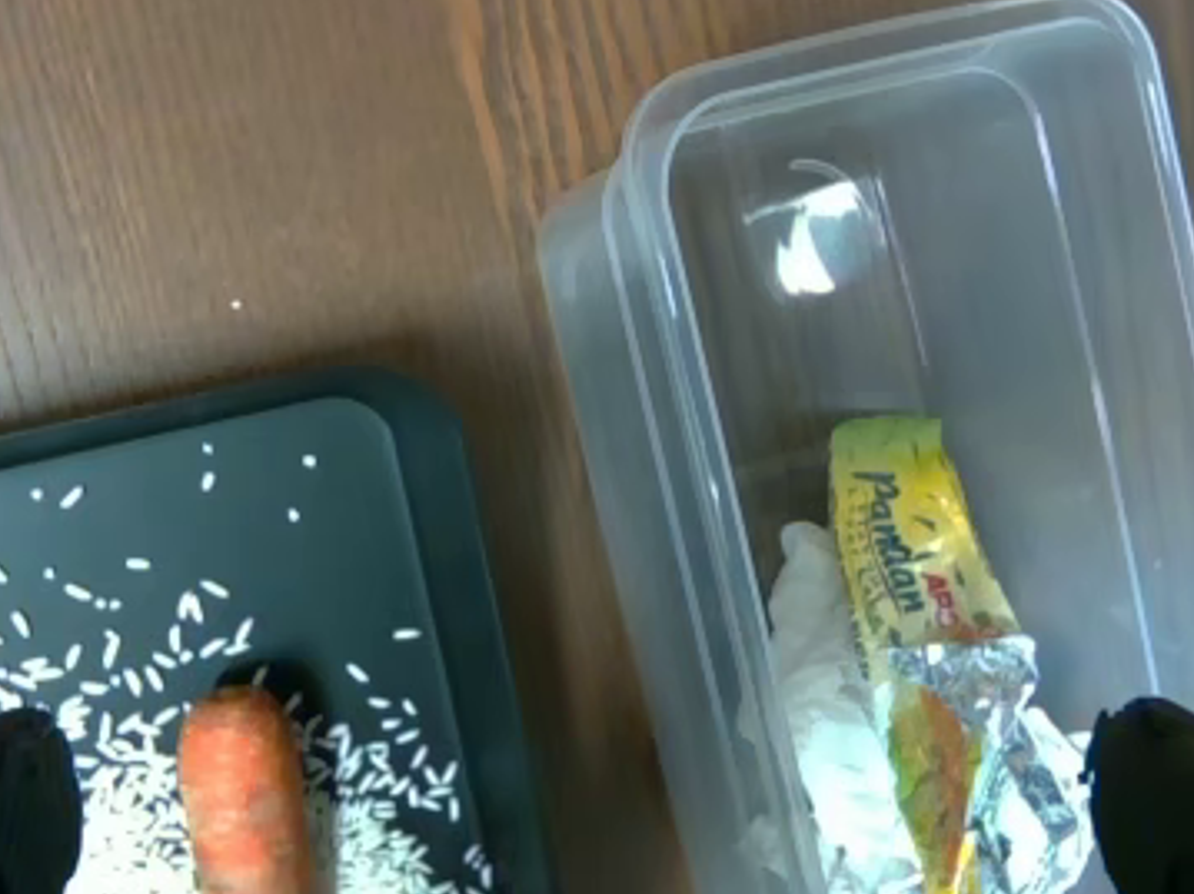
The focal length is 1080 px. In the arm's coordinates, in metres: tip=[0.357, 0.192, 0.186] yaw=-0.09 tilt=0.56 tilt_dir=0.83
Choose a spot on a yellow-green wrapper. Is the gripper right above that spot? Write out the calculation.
Yellow-green wrapper: at (919, 563)
Going straight down, the gripper lands at: (299, 498)
Error right in the image ≈ 0.174 m
Error up in the image ≈ -0.021 m
Image right, in the arm's axes = (cos(yaw), sin(yaw)) = (cos(-0.09), sin(-0.09)) = (0.996, -0.090)
Image up, in the arm's axes = (-sin(yaw), cos(yaw)) = (0.090, 0.996)
Move = error right × image right + error up × image up = 0.174 × (0.996, -0.090) + (-0.021) × (0.090, 0.996) = (0.171, -0.037) m
Goal = tip + move = (0.357, 0.192) + (0.171, -0.037) = (0.528, 0.155) m
Distance to move = √(0.171² + (-0.037)²) = 0.175 m
Lined up (within 0.02 m)? 0.175 ≥ 0.02, so no
